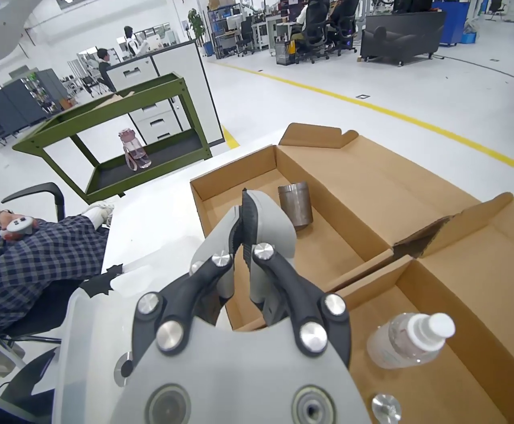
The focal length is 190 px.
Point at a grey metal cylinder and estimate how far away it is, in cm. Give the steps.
Position in the image: (295, 204)
Edges: (292, 184), (299, 229)
Span in the image = sqrt((299 - 292)**2 + (229 - 184)**2) = 46 px
Physical span ~ 7.9 cm
Depth = focal length * physical span / span in the image = 190 * 7.9 / 46 = 32.6 cm
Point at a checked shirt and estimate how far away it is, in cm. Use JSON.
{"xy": [44, 256], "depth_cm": 41.6}
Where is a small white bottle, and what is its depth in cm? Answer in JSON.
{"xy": [407, 342], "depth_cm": 13.4}
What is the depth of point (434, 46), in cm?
262.8
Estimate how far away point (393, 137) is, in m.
1.45
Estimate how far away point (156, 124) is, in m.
1.69
